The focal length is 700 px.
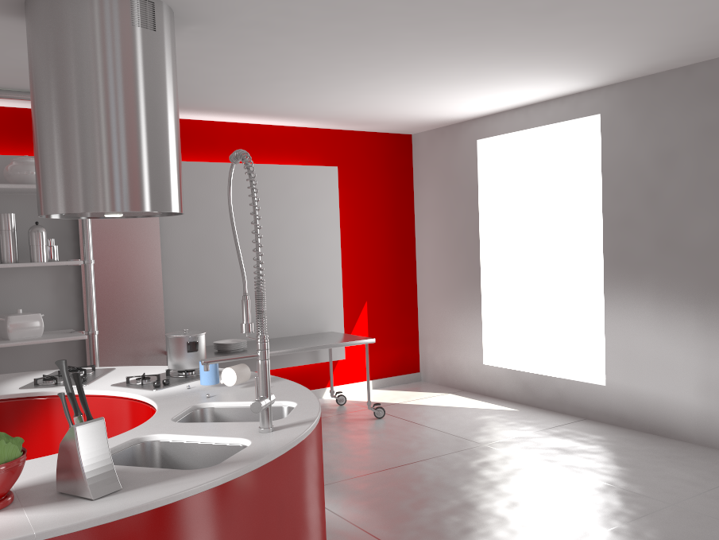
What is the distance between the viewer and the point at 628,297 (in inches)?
206

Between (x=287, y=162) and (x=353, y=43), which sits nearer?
(x=353, y=43)

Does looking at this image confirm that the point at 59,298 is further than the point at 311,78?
Yes

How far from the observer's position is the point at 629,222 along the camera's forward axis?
5.19 metres

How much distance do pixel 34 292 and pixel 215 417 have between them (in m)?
3.08

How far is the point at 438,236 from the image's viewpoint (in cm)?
711

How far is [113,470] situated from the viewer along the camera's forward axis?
1.78 meters

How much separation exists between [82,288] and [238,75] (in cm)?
202

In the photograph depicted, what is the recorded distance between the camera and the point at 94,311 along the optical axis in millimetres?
5097

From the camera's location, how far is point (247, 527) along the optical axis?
6.30 ft

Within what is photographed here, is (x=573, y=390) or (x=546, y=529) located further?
(x=573, y=390)

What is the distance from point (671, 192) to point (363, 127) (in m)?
3.03

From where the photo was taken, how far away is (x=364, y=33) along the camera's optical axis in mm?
3798

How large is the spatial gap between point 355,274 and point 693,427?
3394mm

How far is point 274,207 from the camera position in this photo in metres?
6.22

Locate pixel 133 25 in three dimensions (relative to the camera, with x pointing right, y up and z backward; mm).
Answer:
(-980, 1060, -3096)

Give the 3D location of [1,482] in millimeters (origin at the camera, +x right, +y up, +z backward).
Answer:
(-829, -492, -1646)

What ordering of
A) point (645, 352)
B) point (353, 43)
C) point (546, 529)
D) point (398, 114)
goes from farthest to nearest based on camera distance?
point (398, 114)
point (645, 352)
point (353, 43)
point (546, 529)

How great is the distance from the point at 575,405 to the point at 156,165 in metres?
4.01

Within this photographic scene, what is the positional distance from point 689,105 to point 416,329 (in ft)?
11.8

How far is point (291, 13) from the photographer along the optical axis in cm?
344

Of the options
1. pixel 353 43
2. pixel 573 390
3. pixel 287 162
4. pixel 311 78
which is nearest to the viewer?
pixel 353 43

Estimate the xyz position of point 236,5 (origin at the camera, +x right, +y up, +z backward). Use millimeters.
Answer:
(-572, 1227, -3316)
